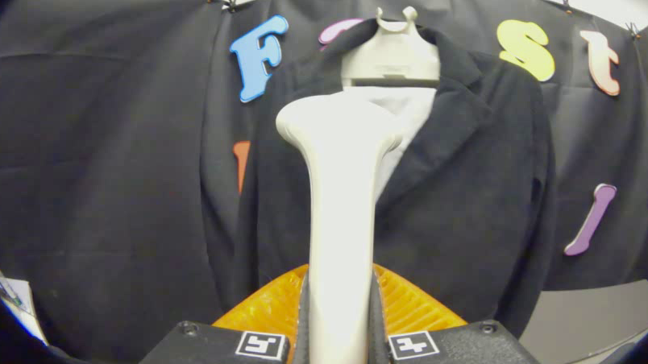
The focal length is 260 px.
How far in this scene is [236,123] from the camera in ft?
2.896

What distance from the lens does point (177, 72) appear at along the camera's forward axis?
2.390 ft

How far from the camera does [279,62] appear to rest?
0.809 metres

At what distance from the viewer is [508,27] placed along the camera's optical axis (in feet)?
1.641

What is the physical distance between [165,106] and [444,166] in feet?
2.796

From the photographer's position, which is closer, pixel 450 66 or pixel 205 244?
pixel 450 66

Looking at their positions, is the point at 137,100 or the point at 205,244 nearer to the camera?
the point at 137,100

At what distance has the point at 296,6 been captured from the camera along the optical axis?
0.787 metres

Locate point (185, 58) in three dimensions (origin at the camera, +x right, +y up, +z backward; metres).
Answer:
(-0.518, 0.498, -0.742)

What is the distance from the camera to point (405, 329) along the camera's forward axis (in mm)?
81

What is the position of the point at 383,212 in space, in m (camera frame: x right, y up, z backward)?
(0.067, -0.040, -0.289)

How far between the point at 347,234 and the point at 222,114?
2.933ft

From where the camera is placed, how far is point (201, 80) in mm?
827

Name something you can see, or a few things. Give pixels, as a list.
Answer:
- white hanger (392,52)

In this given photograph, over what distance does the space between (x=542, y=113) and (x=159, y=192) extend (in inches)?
38.54

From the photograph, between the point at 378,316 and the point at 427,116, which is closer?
the point at 378,316

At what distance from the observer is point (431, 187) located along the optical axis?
26.8 cm

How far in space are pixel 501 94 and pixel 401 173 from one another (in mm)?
171
